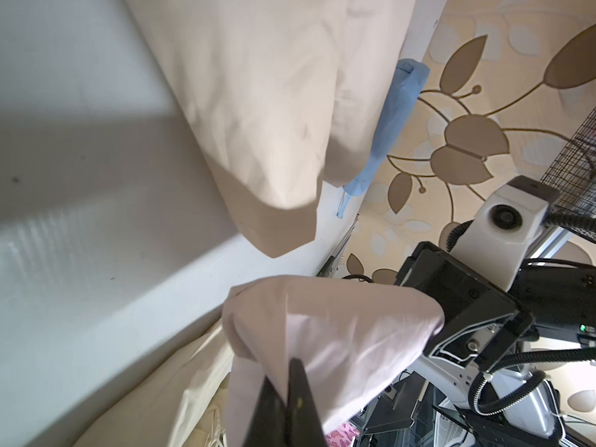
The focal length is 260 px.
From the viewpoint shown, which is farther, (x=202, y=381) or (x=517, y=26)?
(x=517, y=26)

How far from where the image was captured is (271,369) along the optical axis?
80 millimetres

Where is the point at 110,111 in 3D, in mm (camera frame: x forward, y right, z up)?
(69, -51, 28)

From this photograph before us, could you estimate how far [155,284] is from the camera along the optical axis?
11.9 cm

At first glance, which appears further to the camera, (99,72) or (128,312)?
(128,312)

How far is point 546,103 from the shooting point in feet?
1.78

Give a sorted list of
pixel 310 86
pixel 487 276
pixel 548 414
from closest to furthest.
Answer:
pixel 310 86 < pixel 487 276 < pixel 548 414

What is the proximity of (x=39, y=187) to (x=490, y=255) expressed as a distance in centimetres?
29.0

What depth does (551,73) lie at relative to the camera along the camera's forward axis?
52.4cm

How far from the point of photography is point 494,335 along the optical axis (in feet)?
0.76

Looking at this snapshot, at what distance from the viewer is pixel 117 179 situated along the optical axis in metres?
0.08

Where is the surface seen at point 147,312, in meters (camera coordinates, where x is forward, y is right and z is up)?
(0.122, -0.073, -0.040)

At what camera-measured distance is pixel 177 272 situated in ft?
0.43

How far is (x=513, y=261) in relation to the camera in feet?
0.74

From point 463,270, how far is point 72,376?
0.27m

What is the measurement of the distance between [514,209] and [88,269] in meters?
0.27

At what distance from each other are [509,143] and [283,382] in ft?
2.36

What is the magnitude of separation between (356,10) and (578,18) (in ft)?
2.15

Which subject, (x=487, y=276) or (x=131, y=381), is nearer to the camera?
(x=131, y=381)

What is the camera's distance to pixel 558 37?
1.654 ft

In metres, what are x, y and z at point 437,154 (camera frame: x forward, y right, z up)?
(0.662, 0.341, 0.159)

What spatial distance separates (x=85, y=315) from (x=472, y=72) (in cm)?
73.8

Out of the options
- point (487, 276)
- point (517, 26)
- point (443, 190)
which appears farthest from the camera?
point (443, 190)
